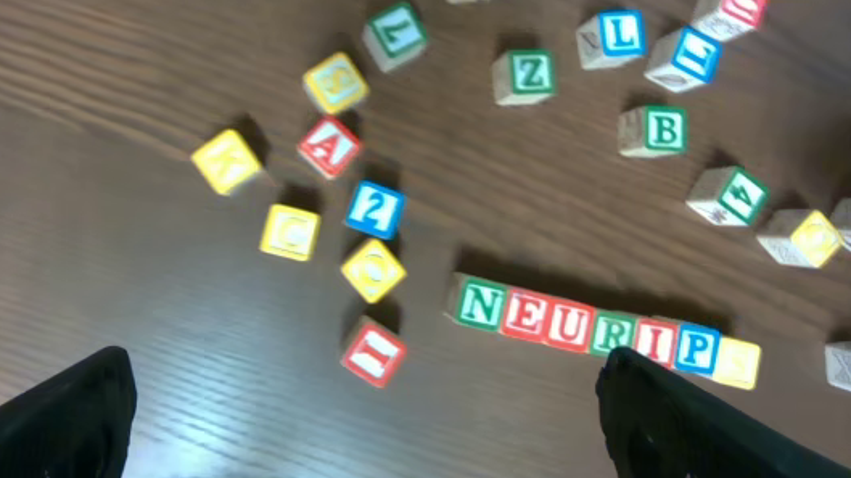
breadth of the yellow cube at (375, 272)	31mm.
the yellow block at (227, 163) z distance from camera	320mm.
3D dist the yellow cube at (375, 272) to the yellow block at (227, 163)	113mm.
depth to the yellow cube at (375, 272)	326mm.
width of the yellow block at (227, 163)	32mm.
